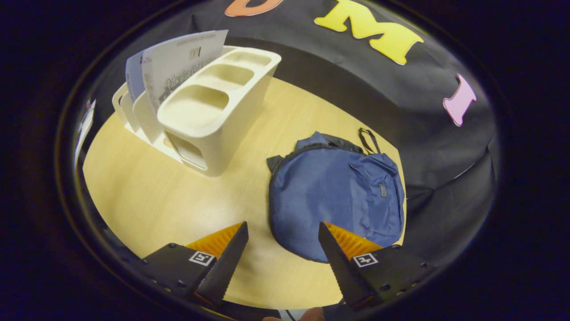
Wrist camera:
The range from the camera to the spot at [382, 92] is 37 cm.
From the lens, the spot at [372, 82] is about 35 cm away.
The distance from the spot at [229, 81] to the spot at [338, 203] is 34 cm.
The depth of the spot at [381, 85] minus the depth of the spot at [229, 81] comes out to 13 cm.
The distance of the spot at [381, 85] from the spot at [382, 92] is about 4 cm.
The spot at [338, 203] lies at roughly 28 cm from the camera.
